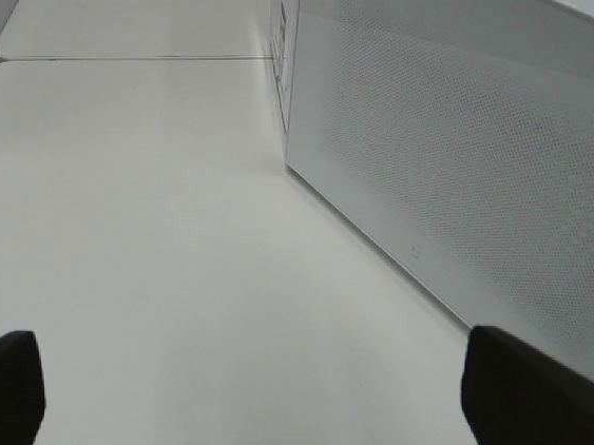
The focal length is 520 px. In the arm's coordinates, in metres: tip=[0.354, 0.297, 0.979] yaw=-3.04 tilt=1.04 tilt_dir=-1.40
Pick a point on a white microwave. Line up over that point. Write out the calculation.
White microwave: pixel (438, 116)
Going straight down, the gripper lands: below the picture
Gap right in the picture ≈ 0.106 m
Gap up in the picture ≈ 0.207 m
Picture right, in the arm's axes = (cos(yaw), sin(yaw)) = (cos(-3.04), sin(-3.04)) = (-0.995, -0.101)
Picture up, in the arm's axes = (-sin(yaw), cos(yaw)) = (0.101, -0.995)
Move = gap right × picture right + gap up × picture up = 0.106 × (-0.995, -0.101) + 0.207 × (0.101, -0.995) = (-0.085, -0.217) m
New position = tip + move = (0.354, 0.297) + (-0.085, -0.217) = (0.269, 0.080) m
Length of the move = √((-0.085)² + (-0.217)²) = 0.233 m
Lined up to begin with (within 0.02 m)? 0.233 ≥ 0.02, so no
